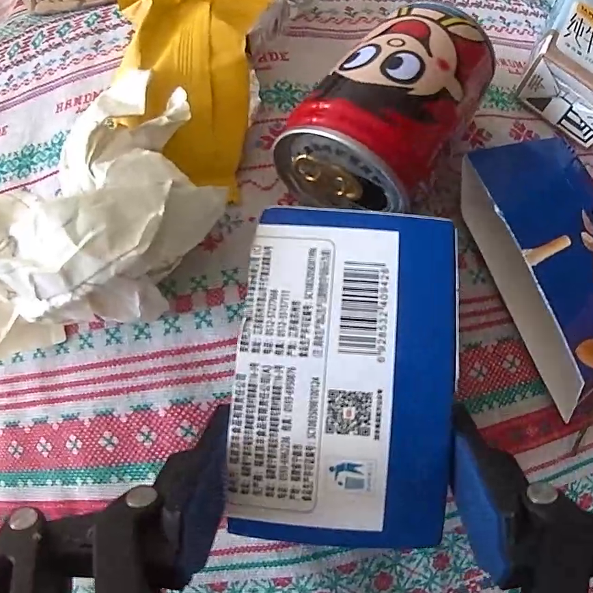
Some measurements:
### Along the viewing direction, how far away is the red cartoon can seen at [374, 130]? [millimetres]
106mm

